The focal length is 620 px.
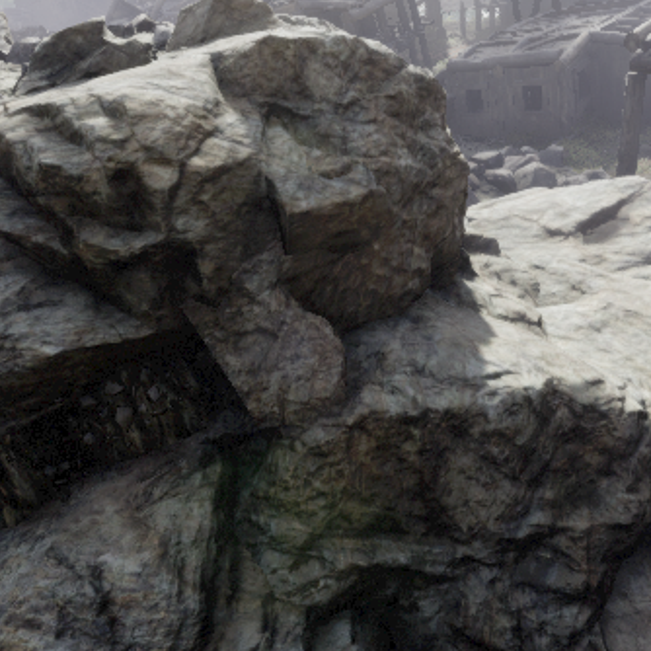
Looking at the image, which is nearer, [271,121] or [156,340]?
[156,340]

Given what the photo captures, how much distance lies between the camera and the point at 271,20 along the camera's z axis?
7896 mm

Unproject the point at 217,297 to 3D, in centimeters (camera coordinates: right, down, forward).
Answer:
(-107, -30, 609)

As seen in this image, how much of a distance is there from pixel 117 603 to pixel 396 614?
2702 mm

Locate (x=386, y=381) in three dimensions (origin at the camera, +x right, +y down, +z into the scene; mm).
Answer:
(603, 518, 6502)

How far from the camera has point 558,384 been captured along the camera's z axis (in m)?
6.79

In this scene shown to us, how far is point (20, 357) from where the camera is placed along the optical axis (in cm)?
551

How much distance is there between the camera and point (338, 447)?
6.16 m

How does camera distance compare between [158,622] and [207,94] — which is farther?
[207,94]

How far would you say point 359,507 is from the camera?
631 cm

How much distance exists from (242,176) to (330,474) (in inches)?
117

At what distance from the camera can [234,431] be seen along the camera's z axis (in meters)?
6.60

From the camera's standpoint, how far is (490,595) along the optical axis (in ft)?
21.3

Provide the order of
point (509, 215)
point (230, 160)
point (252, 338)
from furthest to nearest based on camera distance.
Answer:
point (509, 215) > point (252, 338) > point (230, 160)

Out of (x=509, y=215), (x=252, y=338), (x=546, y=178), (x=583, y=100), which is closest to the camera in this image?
(x=252, y=338)

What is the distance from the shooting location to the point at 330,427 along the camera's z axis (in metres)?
6.14

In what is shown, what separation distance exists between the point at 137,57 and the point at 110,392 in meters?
4.24

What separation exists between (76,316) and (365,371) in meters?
2.94

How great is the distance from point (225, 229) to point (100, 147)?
53.8 inches

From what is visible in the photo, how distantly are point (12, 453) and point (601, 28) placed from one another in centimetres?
2372

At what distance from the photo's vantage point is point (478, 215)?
43.3ft

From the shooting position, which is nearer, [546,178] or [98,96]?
[98,96]

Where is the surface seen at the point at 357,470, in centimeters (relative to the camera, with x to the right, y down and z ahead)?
(28, 133, 621)
